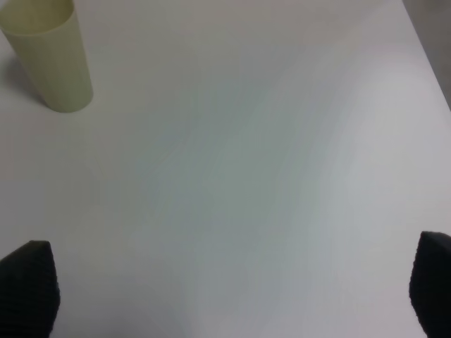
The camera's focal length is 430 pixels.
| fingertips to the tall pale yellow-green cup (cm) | 37.2 |
